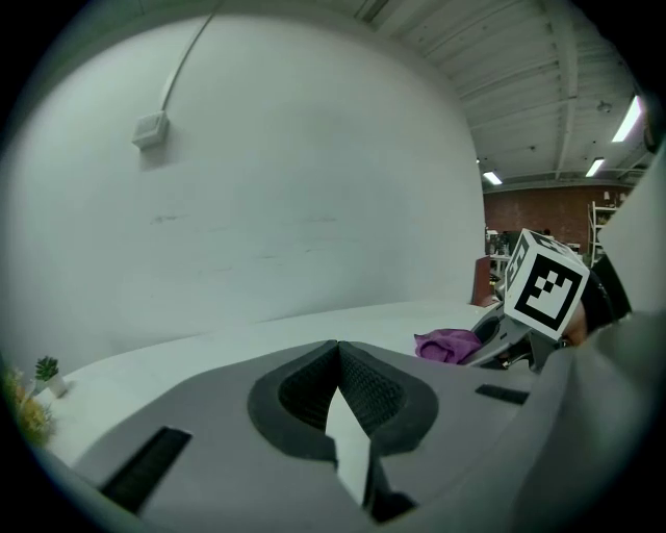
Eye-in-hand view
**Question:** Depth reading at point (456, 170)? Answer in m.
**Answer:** Relative to the camera, point (456, 170) sits at a depth of 0.757 meters.

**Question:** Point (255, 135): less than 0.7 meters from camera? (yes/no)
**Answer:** Yes

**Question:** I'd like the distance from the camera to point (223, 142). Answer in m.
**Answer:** Point (223, 142) sits 0.300 meters from the camera.

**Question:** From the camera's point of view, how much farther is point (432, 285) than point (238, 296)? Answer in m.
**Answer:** Point (432, 285) sits deeper in the scene than point (238, 296), by 0.352 meters.

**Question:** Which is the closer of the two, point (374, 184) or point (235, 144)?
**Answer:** Comparing how far point (374, 184) and point (235, 144) are from the camera, the nearer is point (235, 144).

